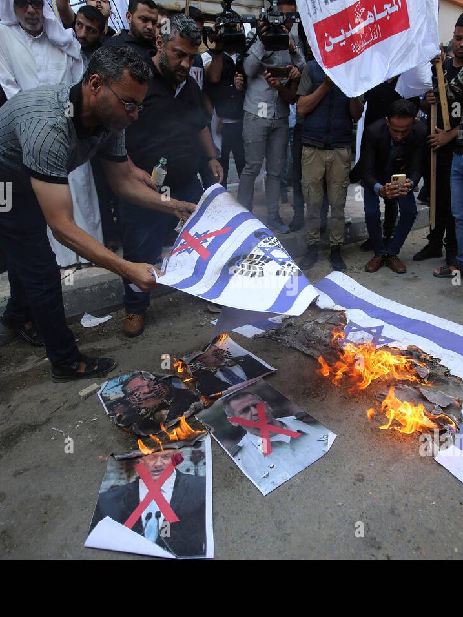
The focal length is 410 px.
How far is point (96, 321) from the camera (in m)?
3.934
